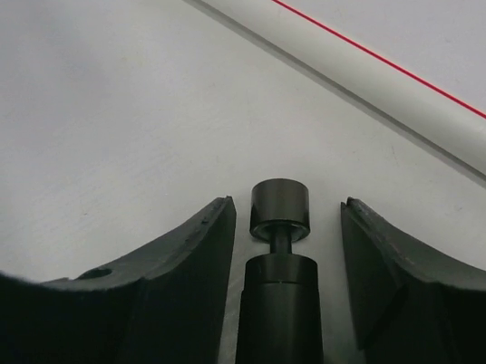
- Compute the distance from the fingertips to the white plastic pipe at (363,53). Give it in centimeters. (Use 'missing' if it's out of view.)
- 8.8 centimetres
